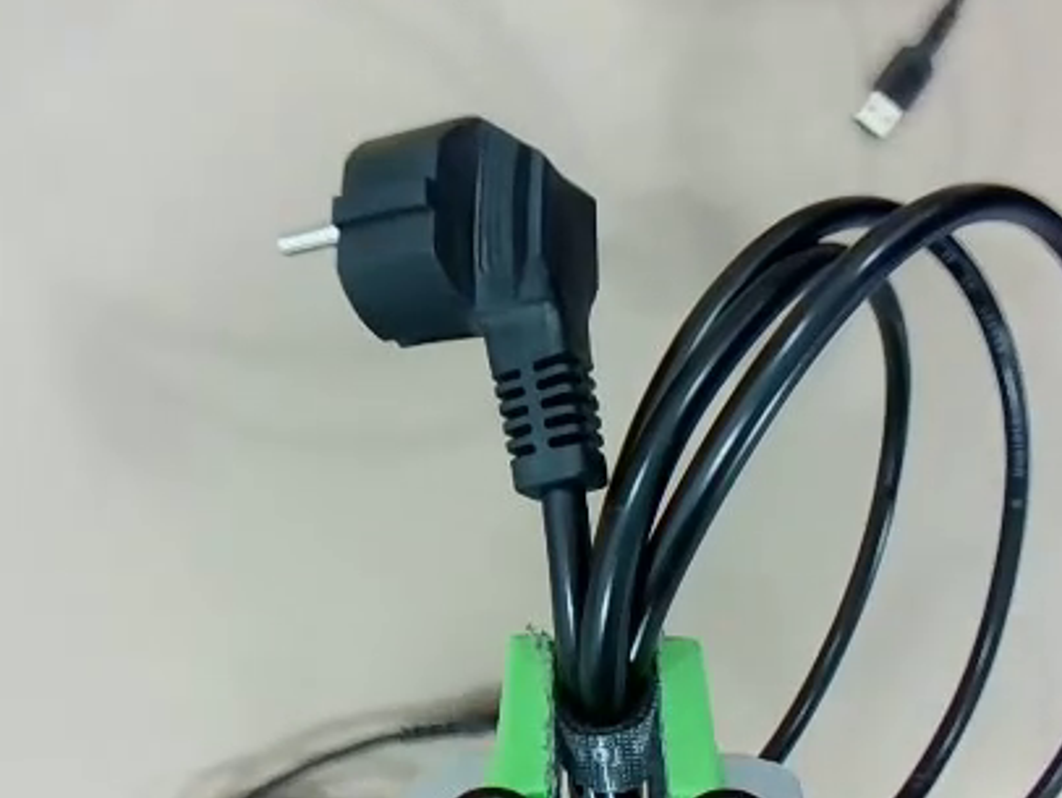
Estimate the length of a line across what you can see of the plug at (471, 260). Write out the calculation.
Real size ≈ 5.0 cm
Opposite edges: (360, 147), (592, 382)
Apparent size = √((592 - 360)² + (382 - 147)²) = 330 px
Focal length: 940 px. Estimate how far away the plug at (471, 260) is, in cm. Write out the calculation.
Depth = focal length × real size / apparent size = 940 × 5.0 / 330 = 14.2 cm
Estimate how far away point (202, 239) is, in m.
0.273
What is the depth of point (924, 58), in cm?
27.9
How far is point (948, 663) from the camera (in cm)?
36.4
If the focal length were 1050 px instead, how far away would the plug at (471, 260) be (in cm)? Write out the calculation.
Depth = focal length × real size / apparent size = 1050 × 5.0 / 330 = 15.9 cm
